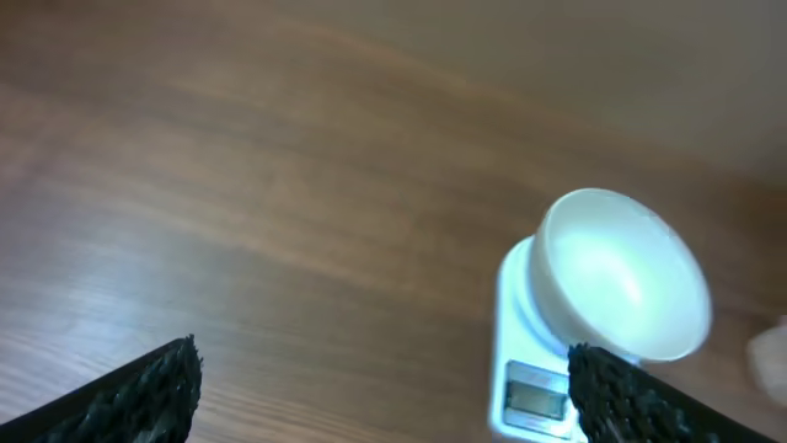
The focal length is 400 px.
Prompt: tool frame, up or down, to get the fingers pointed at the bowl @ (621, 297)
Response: Go down.

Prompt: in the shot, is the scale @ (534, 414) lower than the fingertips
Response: Yes.

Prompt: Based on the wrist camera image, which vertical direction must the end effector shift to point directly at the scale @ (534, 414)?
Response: The answer is down.

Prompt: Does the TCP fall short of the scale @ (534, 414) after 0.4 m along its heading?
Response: no

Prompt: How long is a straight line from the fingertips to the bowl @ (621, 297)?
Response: About 0.40 m straight-line.

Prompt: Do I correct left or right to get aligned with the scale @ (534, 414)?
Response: Right!

